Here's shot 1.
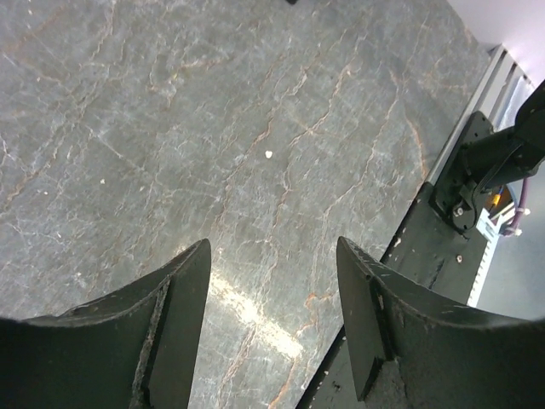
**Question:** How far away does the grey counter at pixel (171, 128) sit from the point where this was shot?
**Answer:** 26.4 cm

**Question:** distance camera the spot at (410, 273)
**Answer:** 34.0 cm

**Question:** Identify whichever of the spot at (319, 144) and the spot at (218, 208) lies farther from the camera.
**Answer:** The spot at (319, 144)

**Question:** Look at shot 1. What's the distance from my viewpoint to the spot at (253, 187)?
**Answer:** 28.4 cm

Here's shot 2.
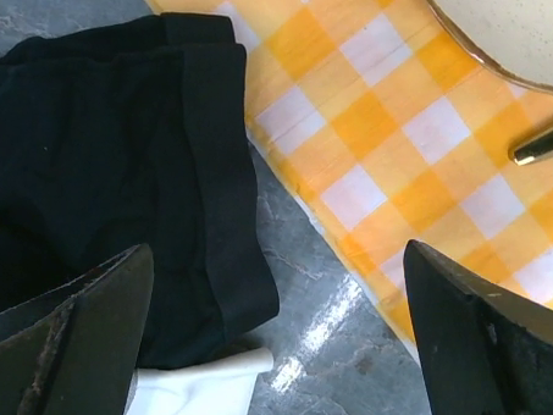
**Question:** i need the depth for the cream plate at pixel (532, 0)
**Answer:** 21.3 cm

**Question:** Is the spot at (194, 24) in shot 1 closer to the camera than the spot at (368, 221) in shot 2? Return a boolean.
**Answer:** False

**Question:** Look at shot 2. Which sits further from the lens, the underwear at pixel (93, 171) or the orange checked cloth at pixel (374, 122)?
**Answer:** The orange checked cloth

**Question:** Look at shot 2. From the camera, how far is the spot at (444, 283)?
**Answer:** 11.1 cm

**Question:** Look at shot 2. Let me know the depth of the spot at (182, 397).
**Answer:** 24.4 cm

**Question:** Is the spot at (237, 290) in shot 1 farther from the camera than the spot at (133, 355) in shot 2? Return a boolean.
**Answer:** True

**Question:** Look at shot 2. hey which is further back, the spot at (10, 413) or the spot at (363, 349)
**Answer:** The spot at (363, 349)

